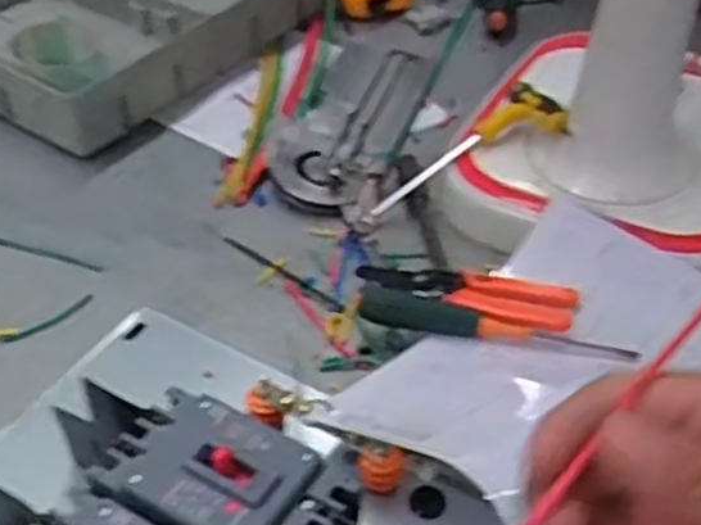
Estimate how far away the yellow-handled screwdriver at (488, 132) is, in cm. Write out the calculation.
Edge pixels: (362, 217), (567, 122)
Real size across the line of sight ≈ 17.6 cm
Apparent size = √((567 − 362)² + (217 − 122)²) = 226 px
Focal length ≈ 940 px
Depth = focal length × real size ÷ apparent size = 940 × 17.6 ÷ 226 = 73.2 cm
